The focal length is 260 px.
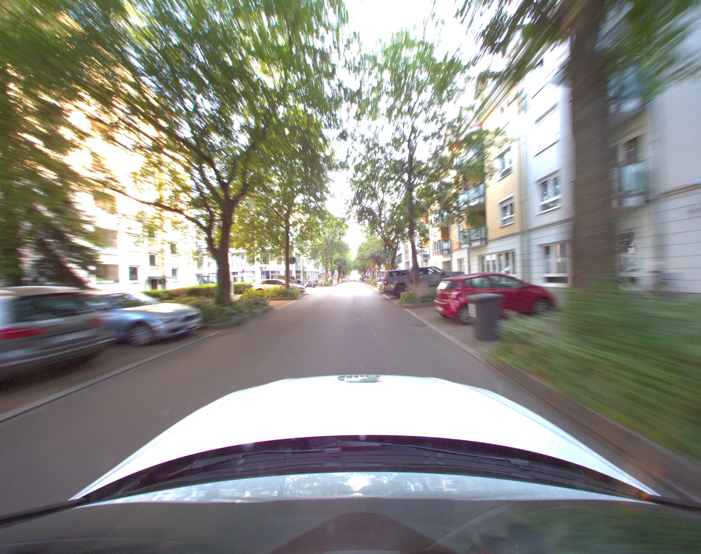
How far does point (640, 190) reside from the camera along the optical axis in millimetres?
7918

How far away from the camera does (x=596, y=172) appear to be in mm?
3215

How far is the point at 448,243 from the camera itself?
2442 cm

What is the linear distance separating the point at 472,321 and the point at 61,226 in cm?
1671

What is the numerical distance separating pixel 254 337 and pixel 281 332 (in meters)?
0.77

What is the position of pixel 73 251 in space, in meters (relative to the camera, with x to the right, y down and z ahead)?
(-13.79, -1.15, 12.84)

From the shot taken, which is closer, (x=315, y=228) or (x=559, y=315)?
(x=559, y=315)

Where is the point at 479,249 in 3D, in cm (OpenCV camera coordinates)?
(888, -182, 1869)

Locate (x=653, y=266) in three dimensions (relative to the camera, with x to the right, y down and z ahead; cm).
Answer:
(886, -28, 780)

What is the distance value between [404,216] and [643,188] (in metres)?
9.72

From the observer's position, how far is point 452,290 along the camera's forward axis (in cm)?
804

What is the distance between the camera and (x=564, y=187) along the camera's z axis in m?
3.47

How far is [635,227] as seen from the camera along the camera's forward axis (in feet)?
27.6

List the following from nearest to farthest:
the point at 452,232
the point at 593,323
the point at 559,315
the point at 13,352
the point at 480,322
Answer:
the point at 593,323 < the point at 559,315 < the point at 13,352 < the point at 480,322 < the point at 452,232

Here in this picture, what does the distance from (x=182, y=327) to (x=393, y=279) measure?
1283cm

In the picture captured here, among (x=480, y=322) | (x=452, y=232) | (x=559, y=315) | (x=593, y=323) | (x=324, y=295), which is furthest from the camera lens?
(x=452, y=232)

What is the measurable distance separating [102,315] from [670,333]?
8.60 meters

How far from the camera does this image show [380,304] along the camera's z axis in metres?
14.2

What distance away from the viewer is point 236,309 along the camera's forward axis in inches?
395

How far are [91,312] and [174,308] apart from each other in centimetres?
235

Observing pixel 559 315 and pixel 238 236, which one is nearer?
pixel 559 315

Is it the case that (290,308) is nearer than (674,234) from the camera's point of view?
No

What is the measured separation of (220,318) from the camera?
9.03 m
